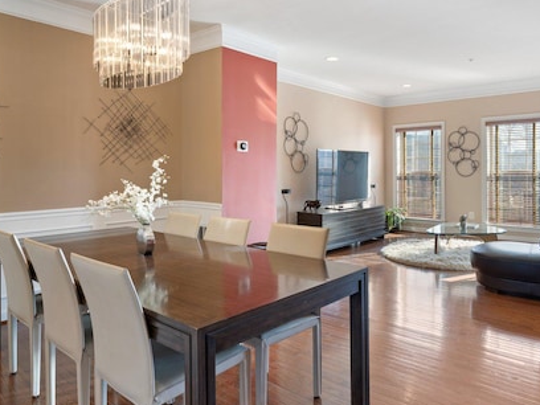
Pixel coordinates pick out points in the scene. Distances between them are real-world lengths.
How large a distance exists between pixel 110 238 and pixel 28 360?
3.11 feet

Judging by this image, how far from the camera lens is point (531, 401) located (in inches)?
90.7

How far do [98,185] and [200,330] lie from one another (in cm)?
332

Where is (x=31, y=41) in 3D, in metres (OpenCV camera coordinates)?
(-2.12, -1.44, 3.86)

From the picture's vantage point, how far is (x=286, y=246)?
2770 millimetres

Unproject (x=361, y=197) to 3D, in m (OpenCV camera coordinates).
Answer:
(1.65, -0.09, 7.44)

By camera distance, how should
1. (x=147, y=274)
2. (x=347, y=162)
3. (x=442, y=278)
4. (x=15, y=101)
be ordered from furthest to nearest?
(x=347, y=162), (x=442, y=278), (x=15, y=101), (x=147, y=274)

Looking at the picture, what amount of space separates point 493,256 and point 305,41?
313 cm

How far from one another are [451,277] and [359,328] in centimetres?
322

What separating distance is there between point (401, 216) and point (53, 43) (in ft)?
21.3

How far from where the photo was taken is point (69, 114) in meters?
4.13

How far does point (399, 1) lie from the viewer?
3.62 m

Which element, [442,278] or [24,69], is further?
[442,278]

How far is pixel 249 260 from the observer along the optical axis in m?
2.51

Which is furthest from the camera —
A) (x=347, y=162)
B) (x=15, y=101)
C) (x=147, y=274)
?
(x=347, y=162)

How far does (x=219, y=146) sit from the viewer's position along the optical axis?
15.1ft

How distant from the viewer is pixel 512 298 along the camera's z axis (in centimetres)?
408

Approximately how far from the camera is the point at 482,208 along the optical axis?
731cm

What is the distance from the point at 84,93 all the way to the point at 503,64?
17.8 ft

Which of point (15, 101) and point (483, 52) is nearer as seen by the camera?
point (15, 101)

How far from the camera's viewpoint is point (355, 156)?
7.19 meters

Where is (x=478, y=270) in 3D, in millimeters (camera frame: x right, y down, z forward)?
(2234, 725, 4416)
